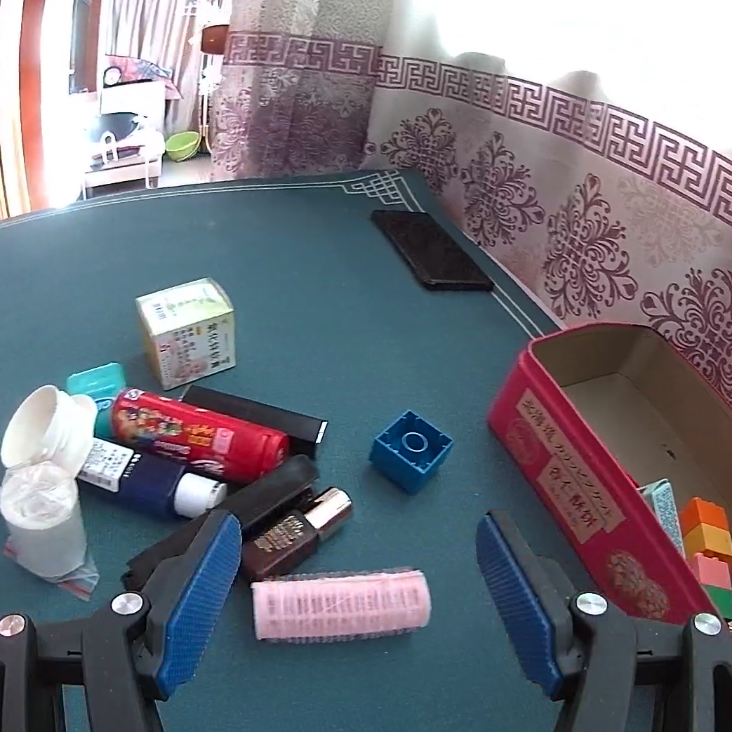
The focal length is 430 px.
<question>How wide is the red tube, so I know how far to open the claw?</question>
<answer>2.8 cm</answer>
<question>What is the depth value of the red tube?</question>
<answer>19.1 cm</answer>
